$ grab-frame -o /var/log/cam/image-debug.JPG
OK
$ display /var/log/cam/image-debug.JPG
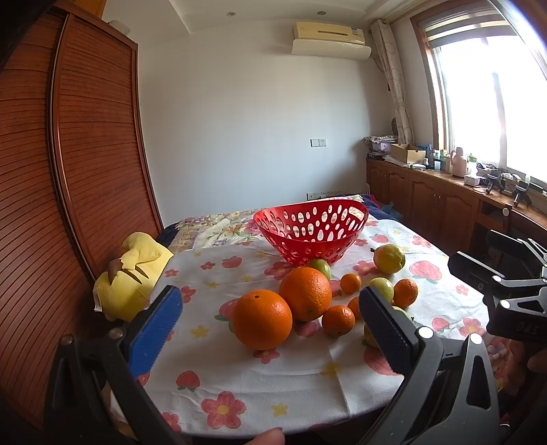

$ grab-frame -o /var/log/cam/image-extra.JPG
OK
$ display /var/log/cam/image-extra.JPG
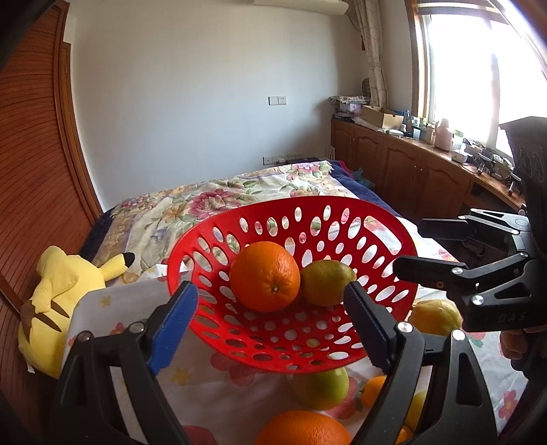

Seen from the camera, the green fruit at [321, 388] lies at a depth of 0.127 meters.
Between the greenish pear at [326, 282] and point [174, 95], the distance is 1.876 meters.
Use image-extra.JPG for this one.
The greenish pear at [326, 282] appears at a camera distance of 0.215 meters.
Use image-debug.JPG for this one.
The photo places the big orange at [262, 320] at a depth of 0.220 meters.
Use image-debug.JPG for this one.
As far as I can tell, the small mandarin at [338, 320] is 0.244 meters from the camera.
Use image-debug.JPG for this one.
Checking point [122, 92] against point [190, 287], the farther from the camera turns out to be point [122, 92].
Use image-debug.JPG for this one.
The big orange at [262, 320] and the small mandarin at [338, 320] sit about 0.101 meters from each other.
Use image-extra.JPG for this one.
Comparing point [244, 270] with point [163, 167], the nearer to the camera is point [244, 270].
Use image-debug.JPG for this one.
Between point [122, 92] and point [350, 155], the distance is 2.214 meters.
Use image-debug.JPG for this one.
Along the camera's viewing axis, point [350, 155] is 2.149 meters out.
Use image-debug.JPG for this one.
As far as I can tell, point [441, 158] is 1.330 meters from the camera.
